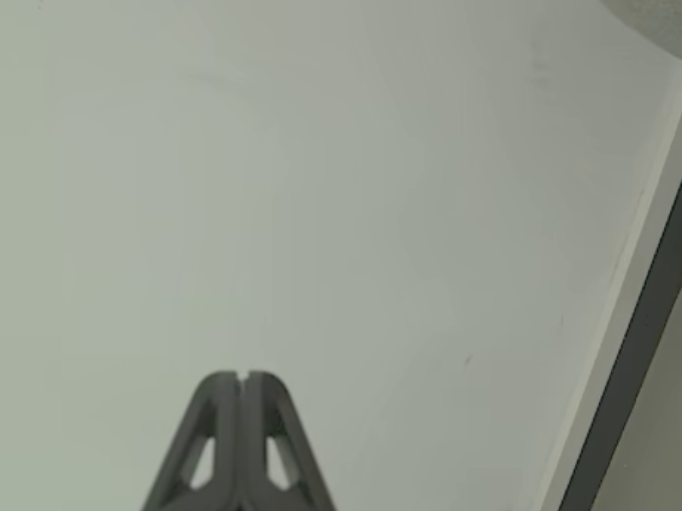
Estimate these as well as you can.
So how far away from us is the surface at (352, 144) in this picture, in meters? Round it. The camera is 0.64 meters from the surface at (352, 144).
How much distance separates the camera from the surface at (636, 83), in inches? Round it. I'd estimate 26 inches.
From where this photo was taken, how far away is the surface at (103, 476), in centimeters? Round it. I'd estimate 72 centimeters.
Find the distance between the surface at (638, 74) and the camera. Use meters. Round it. 0.67 meters or so.
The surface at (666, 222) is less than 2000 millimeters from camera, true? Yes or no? yes
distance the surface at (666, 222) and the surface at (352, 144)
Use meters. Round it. It comes to 0.31 meters.
